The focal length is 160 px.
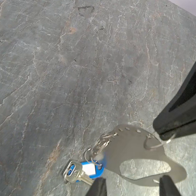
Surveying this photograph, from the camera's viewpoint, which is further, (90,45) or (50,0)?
(50,0)

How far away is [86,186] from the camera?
0.781 ft

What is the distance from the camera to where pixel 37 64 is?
316mm

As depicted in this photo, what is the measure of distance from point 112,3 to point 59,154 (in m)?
0.369

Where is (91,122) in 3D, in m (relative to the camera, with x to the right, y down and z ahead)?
(-0.007, 0.037, 0.279)

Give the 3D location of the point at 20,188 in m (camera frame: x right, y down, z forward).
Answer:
(-0.092, 0.104, 0.232)

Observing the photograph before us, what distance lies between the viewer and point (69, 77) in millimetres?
312

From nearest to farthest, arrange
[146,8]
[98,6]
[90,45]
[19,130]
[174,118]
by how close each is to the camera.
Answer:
1. [174,118]
2. [19,130]
3. [90,45]
4. [98,6]
5. [146,8]

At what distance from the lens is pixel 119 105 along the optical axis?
299 millimetres

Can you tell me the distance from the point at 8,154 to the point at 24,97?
79mm

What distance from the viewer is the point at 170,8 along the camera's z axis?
1.552 feet

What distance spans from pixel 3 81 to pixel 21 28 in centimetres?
11.4

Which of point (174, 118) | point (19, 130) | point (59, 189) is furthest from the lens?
point (19, 130)

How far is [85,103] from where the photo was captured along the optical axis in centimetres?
29.4

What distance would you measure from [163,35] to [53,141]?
0.350 meters

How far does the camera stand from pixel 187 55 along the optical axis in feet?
1.278

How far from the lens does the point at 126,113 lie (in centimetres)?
29.3

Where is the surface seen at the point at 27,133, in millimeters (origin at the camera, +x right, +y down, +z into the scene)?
(-96, 47, 261)

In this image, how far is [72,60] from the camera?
0.331 meters

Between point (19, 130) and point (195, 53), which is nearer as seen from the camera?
point (19, 130)

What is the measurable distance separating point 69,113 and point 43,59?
0.111m

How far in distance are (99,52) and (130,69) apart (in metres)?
0.072

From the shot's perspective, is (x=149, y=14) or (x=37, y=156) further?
(x=149, y=14)
